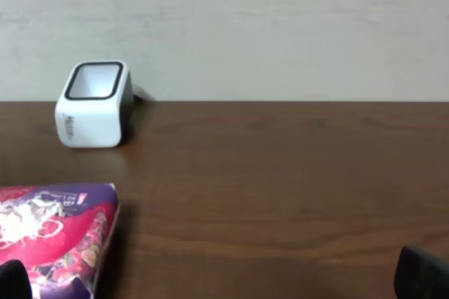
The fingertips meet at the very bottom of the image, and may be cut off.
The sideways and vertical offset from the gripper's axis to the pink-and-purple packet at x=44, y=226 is 13 centimetres left and 10 centimetres down.
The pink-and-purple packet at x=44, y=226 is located 23 centimetres from the end effector's fingertips.
